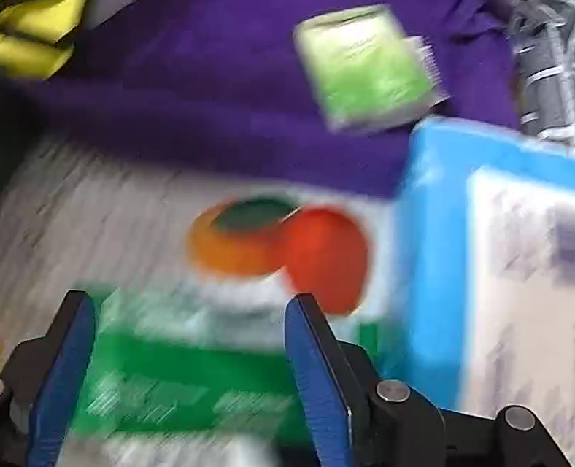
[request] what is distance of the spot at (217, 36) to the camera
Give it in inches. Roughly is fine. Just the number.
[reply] 10
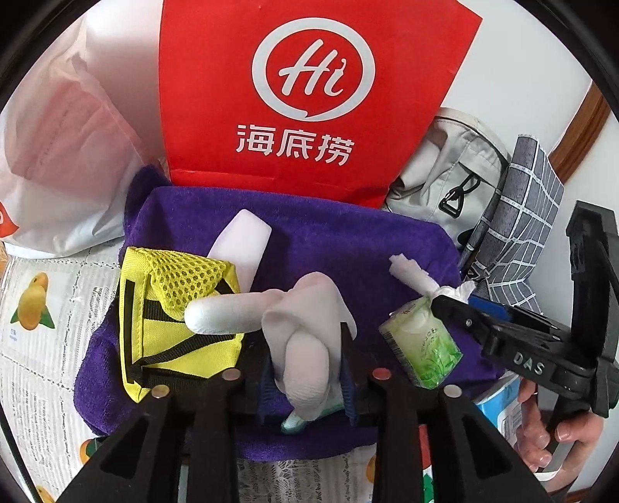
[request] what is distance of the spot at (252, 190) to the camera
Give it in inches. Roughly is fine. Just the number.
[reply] 8
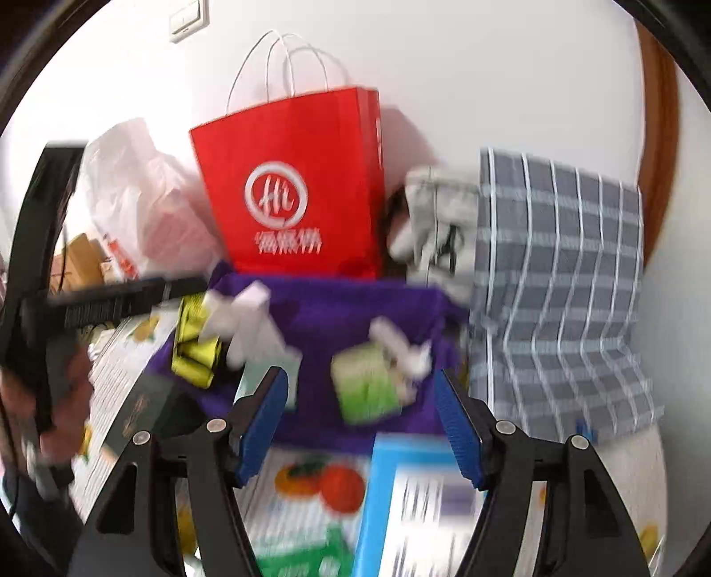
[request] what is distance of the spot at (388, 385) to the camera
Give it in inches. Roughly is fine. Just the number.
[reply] 10
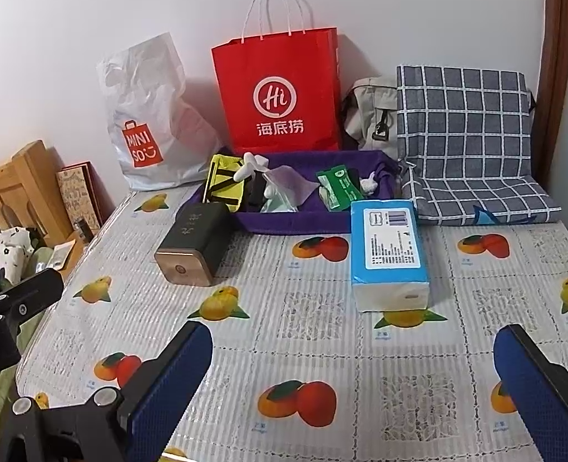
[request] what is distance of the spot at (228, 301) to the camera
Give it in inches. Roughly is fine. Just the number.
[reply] 18
